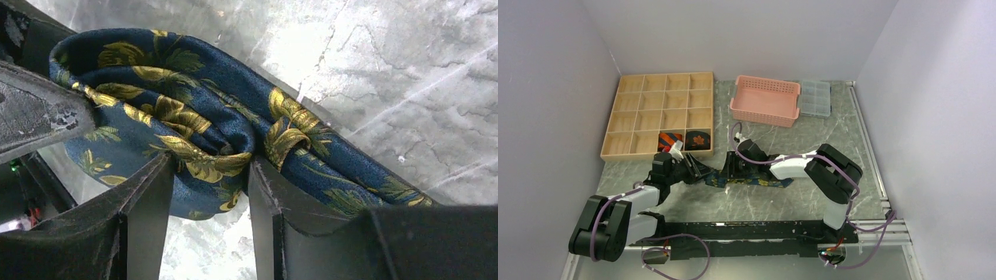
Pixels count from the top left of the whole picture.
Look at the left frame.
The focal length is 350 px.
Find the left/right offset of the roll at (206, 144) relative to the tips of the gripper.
Left: 1 mm
